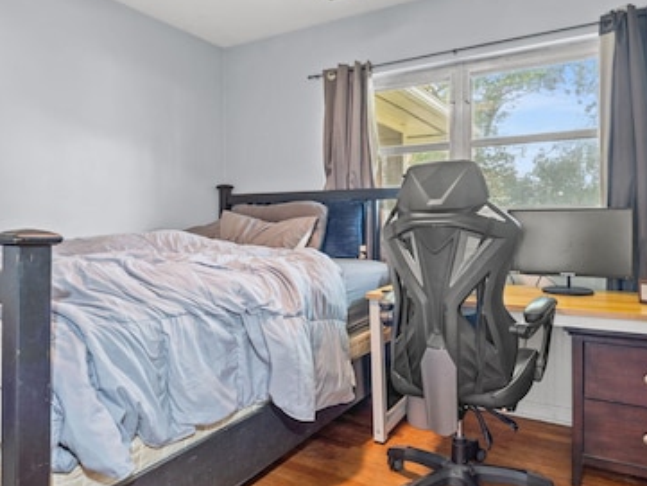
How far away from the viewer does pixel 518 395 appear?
5.36 ft

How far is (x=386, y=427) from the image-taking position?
242 centimetres

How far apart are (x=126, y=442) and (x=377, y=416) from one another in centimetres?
130

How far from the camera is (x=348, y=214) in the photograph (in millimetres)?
3308

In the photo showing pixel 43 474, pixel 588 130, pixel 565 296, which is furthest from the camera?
pixel 588 130

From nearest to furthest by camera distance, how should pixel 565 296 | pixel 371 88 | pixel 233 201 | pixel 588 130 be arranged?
pixel 565 296 < pixel 588 130 < pixel 371 88 < pixel 233 201

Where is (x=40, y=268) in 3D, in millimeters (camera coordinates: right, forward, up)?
(-621, 1136, -52)

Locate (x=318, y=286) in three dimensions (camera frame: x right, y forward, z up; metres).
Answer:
(-0.02, 2.17, -0.18)

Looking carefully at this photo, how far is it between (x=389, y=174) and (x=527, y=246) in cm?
129

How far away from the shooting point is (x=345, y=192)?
3396 millimetres

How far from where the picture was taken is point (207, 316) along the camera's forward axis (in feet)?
5.52

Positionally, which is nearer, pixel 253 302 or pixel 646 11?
pixel 253 302

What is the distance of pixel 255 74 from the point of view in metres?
3.94

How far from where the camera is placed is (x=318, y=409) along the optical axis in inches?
82.9

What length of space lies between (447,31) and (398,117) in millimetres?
646

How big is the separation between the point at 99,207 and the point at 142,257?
1266 mm

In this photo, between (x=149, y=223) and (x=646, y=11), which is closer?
(x=646, y=11)

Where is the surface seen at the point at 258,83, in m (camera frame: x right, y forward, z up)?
(-0.51, 3.92, 1.29)

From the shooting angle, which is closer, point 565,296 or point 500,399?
point 500,399

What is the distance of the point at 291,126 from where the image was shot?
3.74m

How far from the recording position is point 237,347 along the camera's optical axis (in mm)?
1783

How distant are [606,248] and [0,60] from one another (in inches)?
130

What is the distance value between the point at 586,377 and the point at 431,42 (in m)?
2.21
